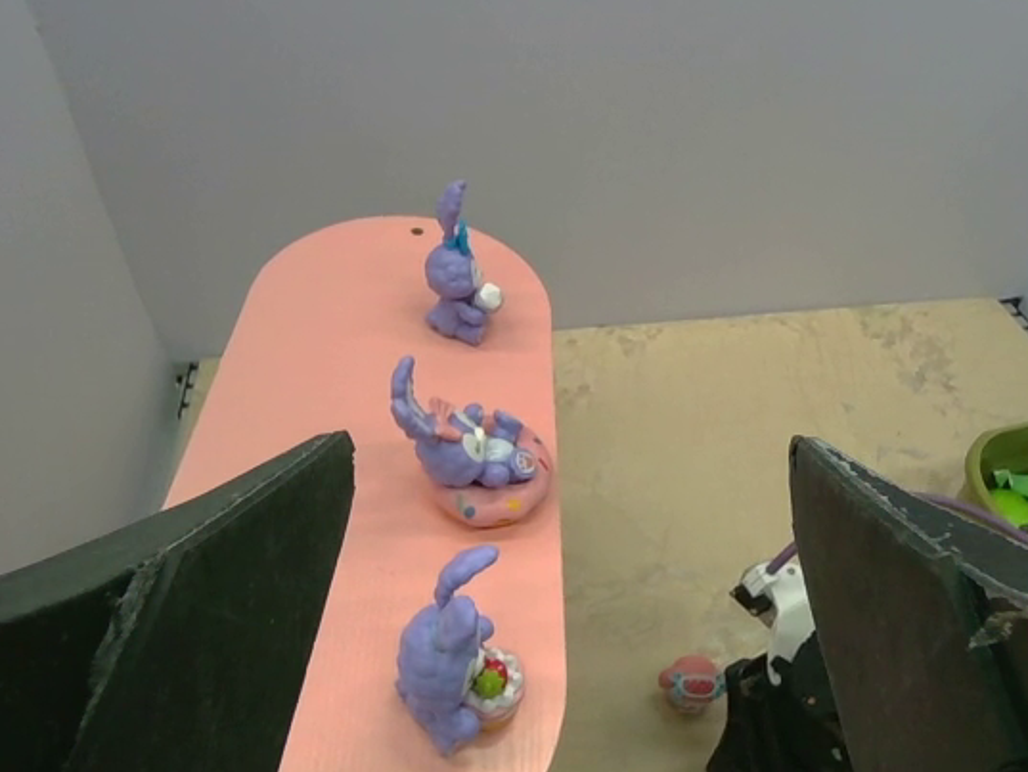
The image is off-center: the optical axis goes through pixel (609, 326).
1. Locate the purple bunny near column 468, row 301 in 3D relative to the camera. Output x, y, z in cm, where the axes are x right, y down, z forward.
(-8.0, -1.4, 42.5)
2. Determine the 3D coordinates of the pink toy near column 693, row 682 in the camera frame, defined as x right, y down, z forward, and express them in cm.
(7.0, 29.5, 61.5)
